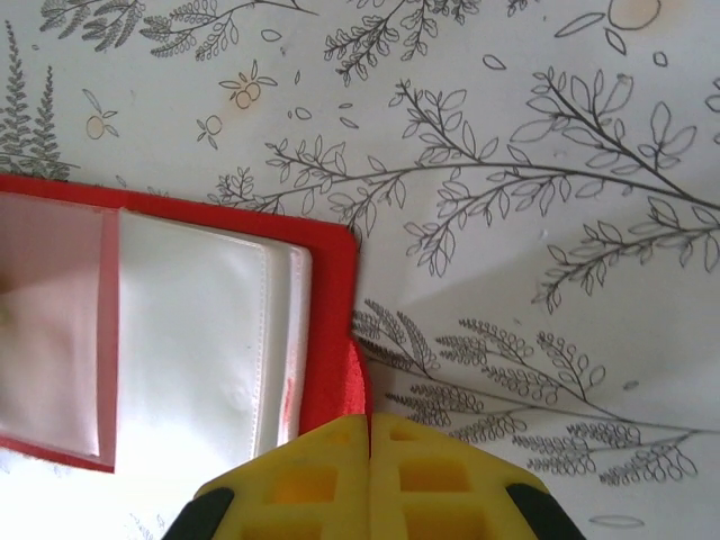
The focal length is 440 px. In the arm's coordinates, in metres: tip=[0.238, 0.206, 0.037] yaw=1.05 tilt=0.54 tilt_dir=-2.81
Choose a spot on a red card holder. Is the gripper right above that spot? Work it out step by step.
Red card holder: at (335, 388)
Where the gripper would land: (407, 394)
Error right in the image ~ -0.019 m
Error up in the image ~ -0.001 m
Image right, in the arm's axes = (cos(yaw), sin(yaw)) = (cos(1.05), sin(1.05)) = (0.498, 0.867)
Image up, in the arm's axes = (-sin(yaw), cos(yaw)) = (-0.867, 0.498)
Move = error right * image right + error up * image up = -0.019 * (0.498, 0.867) + (-0.001) * (-0.867, 0.498) = (-0.009, -0.017) m
Goal = tip + move = (0.238, 0.206) + (-0.009, -0.017) = (0.229, 0.189) m
Distance to move = sqrt((-0.009)**2 + (-0.017)**2) = 0.019 m
Lined up (within 0.02 m)? 0.019 < 0.02, so yes
